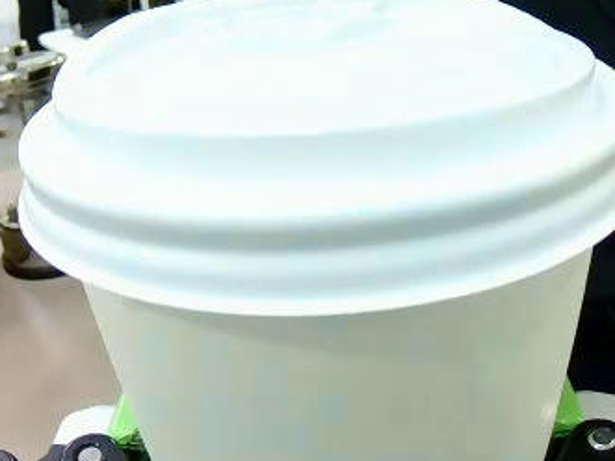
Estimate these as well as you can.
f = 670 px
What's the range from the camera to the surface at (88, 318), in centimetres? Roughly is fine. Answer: 47
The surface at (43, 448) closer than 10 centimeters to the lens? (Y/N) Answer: N.
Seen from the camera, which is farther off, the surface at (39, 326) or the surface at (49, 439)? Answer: surface at (39, 326)
